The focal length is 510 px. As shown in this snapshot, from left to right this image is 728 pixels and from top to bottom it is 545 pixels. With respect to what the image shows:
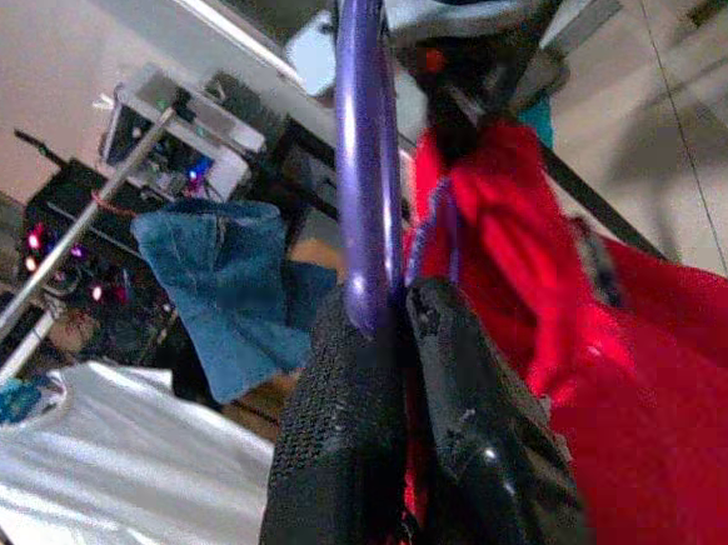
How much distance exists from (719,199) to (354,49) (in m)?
1.034

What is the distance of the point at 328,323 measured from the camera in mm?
78

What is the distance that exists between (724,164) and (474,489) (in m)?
1.107

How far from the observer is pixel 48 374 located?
0.791 metres

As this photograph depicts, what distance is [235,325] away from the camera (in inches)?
29.96

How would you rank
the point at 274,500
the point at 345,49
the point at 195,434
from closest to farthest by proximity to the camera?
the point at 274,500 < the point at 345,49 < the point at 195,434

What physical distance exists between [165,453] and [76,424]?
0.136m

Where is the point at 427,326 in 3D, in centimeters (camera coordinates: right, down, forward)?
(0.9, 0.8, 7.4)

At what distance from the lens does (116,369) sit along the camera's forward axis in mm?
870

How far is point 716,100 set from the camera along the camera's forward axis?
102.2cm

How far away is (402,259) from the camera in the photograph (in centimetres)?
8.2

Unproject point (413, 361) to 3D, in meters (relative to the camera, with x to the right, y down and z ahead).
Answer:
(0.007, 0.013, 0.076)

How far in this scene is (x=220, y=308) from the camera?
2.551 ft

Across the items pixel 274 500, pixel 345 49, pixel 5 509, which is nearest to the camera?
pixel 274 500

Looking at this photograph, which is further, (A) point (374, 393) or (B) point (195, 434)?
(B) point (195, 434)

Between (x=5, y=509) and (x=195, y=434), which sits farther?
(x=195, y=434)

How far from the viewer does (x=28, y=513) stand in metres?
0.618

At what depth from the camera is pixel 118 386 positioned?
33.05 inches

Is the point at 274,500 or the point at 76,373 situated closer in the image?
the point at 274,500

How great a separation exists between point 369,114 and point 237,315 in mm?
735

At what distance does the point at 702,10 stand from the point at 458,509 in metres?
1.519

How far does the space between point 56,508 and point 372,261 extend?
0.746 m

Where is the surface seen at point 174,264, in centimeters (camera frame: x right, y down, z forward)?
(-29.8, -1.3, 80.0)
